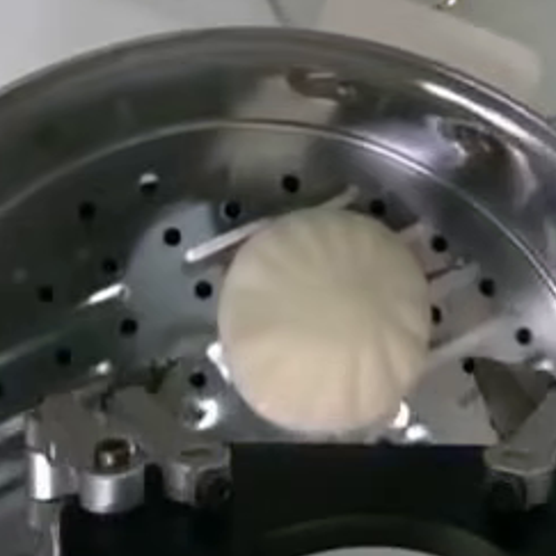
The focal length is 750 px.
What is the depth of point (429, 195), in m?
0.289
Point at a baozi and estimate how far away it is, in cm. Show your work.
Pixel: (326, 321)
Edge pixels: (218, 319), (431, 319)
Span in the image = 431 - 218 = 213 px
Physical span: about 7.0 cm
Depth = focal length * physical span / span in the image = 750 * 7.0 / 213 = 24.6 cm
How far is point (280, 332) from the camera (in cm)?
23.8
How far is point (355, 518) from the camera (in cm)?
13.6
